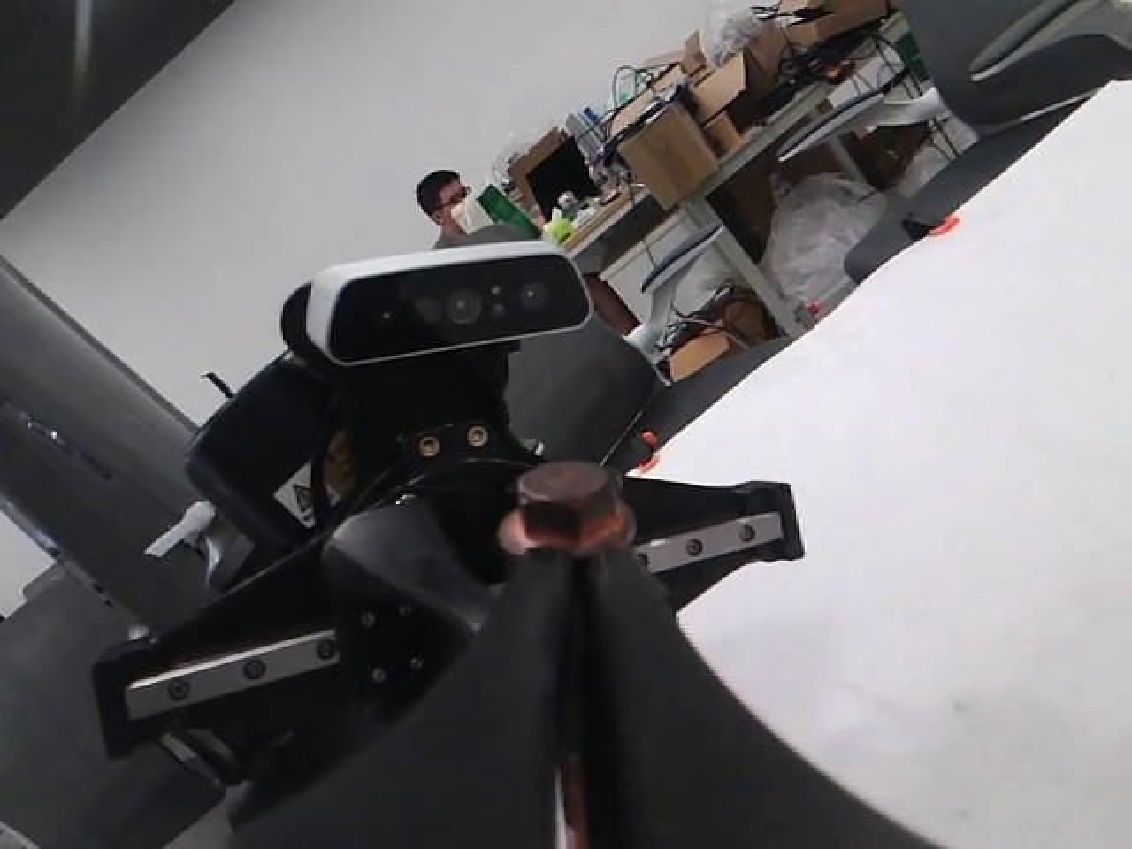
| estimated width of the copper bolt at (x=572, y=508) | 15 millimetres. |
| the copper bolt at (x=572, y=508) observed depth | 115 millimetres. |
